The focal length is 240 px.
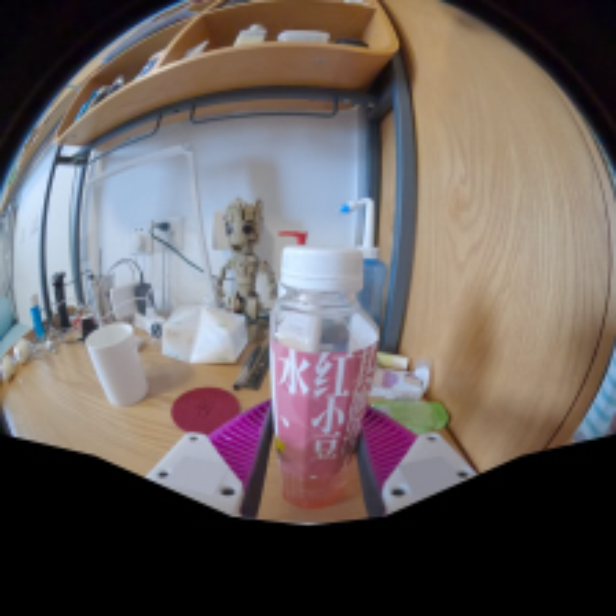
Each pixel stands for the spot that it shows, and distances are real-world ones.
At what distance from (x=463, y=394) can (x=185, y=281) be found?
591mm

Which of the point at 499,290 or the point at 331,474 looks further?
the point at 499,290

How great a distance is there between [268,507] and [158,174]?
26.42 inches

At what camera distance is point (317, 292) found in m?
0.097

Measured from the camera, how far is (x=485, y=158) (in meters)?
0.153

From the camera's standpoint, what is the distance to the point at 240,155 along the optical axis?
453 mm

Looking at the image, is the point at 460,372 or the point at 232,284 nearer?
the point at 460,372

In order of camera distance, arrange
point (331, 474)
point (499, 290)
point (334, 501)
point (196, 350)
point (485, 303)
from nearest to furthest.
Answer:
point (331, 474) → point (334, 501) → point (499, 290) → point (485, 303) → point (196, 350)

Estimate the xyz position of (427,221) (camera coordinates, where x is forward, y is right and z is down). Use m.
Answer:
(0.293, 0.166, -0.120)

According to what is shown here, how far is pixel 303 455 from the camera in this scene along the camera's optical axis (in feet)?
0.364

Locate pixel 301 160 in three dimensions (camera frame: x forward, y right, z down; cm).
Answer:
(47.0, -1.7, -32.8)

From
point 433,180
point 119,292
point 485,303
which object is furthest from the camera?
point 119,292

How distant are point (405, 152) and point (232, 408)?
0.422 meters

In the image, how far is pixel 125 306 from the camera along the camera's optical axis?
0.422 m

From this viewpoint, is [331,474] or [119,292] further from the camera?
[119,292]

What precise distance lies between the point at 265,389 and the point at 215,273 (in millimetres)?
315

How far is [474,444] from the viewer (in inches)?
6.77

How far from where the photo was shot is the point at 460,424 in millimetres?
205

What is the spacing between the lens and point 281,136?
1.463 ft

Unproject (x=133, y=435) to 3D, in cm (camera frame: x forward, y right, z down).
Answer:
(18.0, -19.4, 14.3)

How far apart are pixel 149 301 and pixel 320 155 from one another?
0.494m

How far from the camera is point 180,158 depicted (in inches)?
17.12

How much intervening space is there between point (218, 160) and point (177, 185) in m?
0.116
